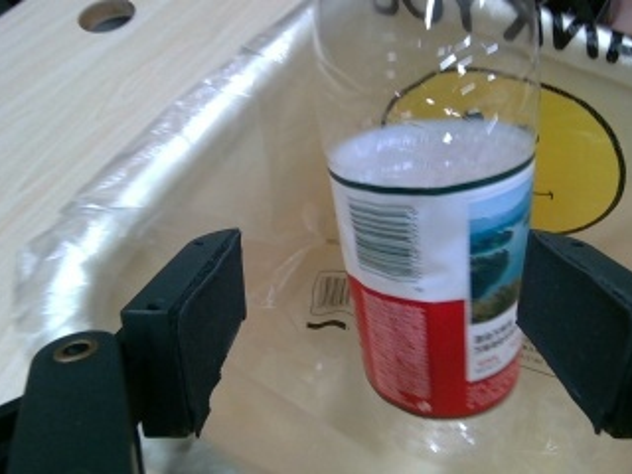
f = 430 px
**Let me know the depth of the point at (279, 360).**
The camera is 21.9 centimeters from the point at (279, 360).

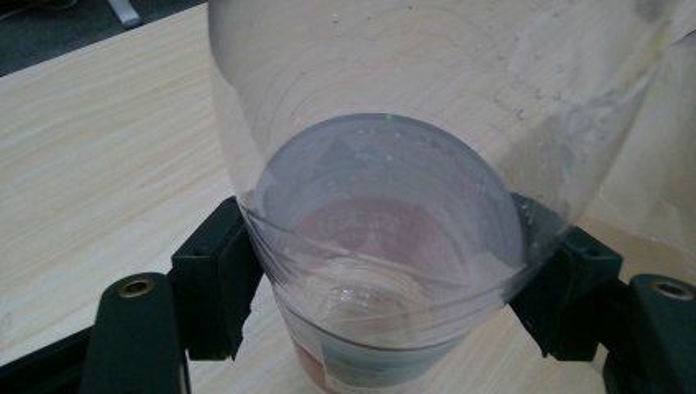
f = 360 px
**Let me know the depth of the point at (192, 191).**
The camera is 23.4 centimeters from the point at (192, 191).

